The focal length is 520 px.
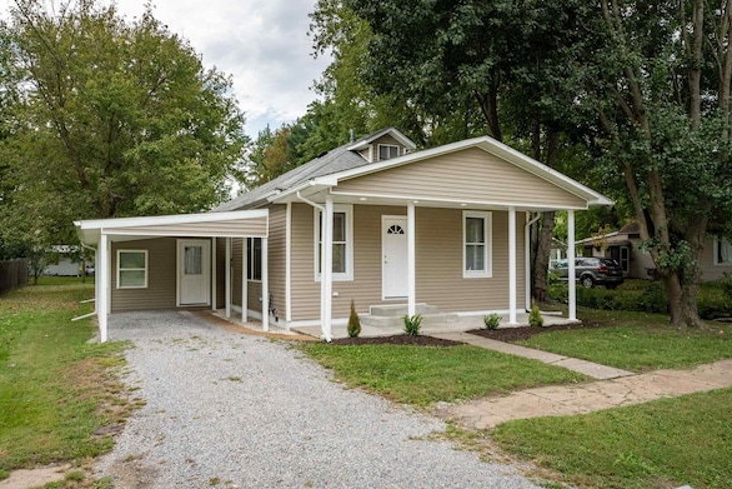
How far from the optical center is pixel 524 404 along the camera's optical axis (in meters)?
5.53

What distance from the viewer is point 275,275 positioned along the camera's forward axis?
37.9 feet

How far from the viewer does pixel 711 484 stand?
378 cm

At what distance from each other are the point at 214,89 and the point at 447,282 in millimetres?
17145

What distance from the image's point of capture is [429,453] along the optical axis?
13.5 feet

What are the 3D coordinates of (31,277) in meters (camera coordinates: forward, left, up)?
(33.06, 21.68, -2.11)

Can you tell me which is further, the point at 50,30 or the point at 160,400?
the point at 50,30

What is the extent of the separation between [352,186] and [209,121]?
1538cm

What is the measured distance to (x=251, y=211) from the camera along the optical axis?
10469mm

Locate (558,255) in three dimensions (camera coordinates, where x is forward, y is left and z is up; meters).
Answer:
(45.44, -16.81, -0.98)

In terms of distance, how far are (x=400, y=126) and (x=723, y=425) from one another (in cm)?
1561

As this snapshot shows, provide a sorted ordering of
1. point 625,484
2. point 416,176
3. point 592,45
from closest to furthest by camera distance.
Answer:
point 625,484 → point 416,176 → point 592,45

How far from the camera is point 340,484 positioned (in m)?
3.52

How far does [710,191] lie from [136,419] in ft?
36.5

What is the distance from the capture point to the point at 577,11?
475 inches

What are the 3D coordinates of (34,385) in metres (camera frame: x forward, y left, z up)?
(6.25, 4.07, -1.73)

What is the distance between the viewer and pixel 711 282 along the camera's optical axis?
21516mm

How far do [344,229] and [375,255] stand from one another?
96 cm

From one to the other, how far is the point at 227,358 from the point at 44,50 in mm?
16319

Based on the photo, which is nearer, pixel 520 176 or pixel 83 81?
pixel 520 176

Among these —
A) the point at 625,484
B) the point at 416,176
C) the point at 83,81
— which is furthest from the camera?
the point at 83,81

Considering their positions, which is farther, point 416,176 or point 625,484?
point 416,176

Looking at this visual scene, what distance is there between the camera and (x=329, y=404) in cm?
547
